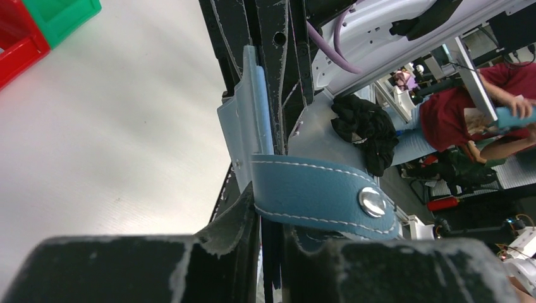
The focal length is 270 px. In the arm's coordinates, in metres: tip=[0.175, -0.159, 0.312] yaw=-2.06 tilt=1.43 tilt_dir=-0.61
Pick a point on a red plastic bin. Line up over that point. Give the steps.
Red plastic bin: pixel (24, 47)
Going straight down, the gripper lands at: (114, 253)
Gap right in the image ≈ -0.166 m
Gap up in the image ≈ 0.213 m
Image right, in the arm's axes = (cos(yaw), sin(yaw)) = (cos(-2.06), sin(-2.06)) = (-0.470, -0.883)
Image up, in the arm's axes = (-sin(yaw), cos(yaw)) = (0.883, -0.470)
Move = gap right * image right + gap up * image up = -0.166 * (-0.470, -0.883) + 0.213 * (0.883, -0.470) = (0.266, 0.046) m
New position = tip + move = (0.175, -0.159) + (0.266, 0.046) = (0.441, -0.113) m
Length of the move = sqrt(0.266^2 + 0.046^2) = 0.270 m
Lined up already (within 0.02 m)? 0.270 >= 0.02, so no
